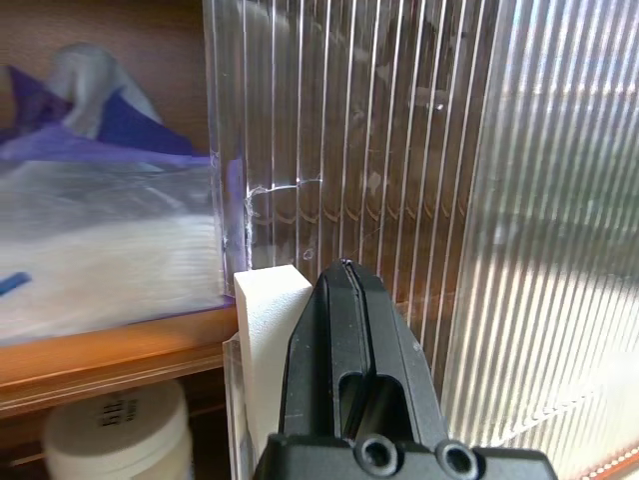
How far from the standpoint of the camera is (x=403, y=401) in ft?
0.206

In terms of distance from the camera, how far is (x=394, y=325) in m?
0.073

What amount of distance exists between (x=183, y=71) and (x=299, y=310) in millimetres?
65

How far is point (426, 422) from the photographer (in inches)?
2.40

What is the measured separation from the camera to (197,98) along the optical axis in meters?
0.099

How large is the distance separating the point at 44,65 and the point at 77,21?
1.2 centimetres

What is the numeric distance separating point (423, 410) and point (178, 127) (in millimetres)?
85

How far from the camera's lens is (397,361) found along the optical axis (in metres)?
0.066

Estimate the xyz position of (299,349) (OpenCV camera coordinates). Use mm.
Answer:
(-4, 19, 68)

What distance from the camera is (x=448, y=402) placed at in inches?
7.86

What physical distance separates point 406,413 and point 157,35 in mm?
99

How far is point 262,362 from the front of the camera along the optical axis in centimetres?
8.6

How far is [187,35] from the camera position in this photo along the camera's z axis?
0.314 feet

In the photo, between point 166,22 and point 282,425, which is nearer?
point 282,425

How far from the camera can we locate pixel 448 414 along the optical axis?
20.2 centimetres

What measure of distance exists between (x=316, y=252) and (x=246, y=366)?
6.1 centimetres

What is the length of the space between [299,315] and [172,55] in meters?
0.071

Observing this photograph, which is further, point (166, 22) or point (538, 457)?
point (166, 22)

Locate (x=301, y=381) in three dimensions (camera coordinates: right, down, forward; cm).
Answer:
(-0.3, 2.2, 6.3)

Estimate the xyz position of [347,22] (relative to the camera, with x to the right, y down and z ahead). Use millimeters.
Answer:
(9, -69, 123)
